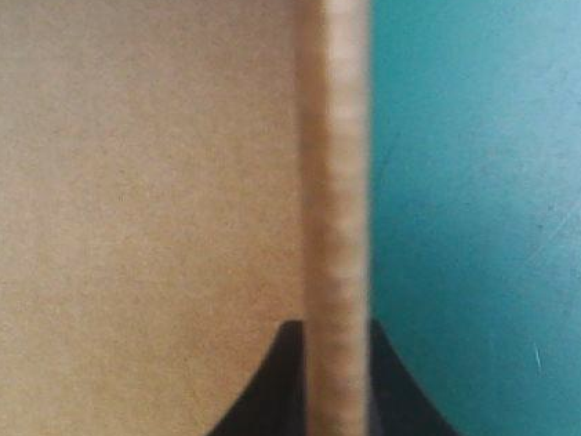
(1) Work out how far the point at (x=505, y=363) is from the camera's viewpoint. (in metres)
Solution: About 0.295 metres
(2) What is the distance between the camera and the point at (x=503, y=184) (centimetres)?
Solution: About 30.6 centimetres
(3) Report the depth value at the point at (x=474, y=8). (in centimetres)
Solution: About 32.4 centimetres
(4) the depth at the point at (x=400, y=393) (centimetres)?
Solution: About 9.3 centimetres
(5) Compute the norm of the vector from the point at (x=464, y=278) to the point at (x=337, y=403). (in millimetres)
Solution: About 237 millimetres
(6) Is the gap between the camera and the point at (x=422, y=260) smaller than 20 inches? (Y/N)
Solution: Y
